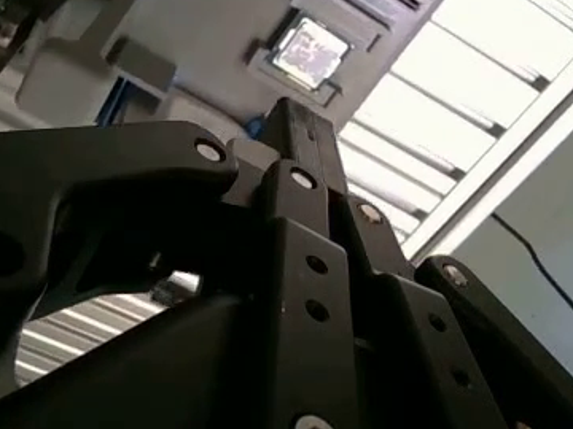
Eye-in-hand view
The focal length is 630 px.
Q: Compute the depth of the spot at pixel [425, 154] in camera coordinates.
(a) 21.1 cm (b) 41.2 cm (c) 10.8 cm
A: (b)
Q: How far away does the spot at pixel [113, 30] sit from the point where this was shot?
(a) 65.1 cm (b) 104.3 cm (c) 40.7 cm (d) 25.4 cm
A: (d)
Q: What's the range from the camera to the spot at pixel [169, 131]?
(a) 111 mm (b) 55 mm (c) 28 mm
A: (a)
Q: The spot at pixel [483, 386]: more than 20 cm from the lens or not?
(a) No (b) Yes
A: (a)
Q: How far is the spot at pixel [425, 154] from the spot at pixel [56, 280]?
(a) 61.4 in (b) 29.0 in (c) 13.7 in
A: (c)
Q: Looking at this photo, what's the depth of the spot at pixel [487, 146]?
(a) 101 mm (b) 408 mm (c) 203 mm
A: (b)
